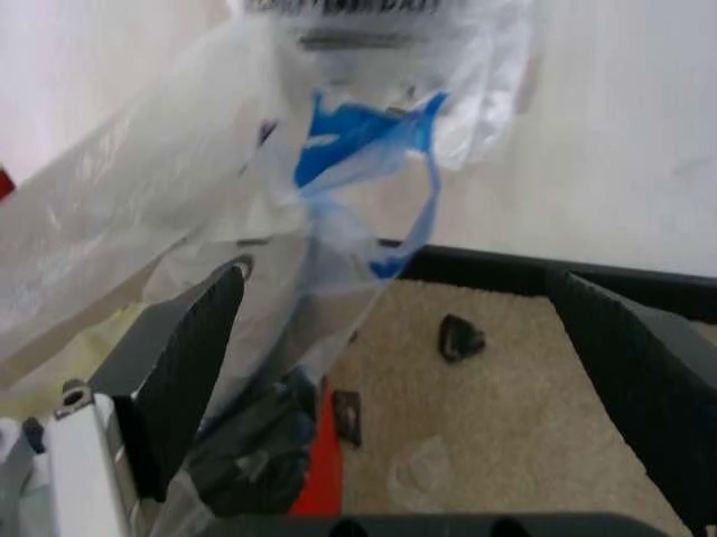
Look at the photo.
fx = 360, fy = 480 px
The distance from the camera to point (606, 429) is 38.7 cm.
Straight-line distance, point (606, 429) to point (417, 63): 35.0 cm.
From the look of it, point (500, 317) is 48.7 cm from the camera.
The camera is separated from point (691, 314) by 43.5 cm.
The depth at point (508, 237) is 46.3 cm.
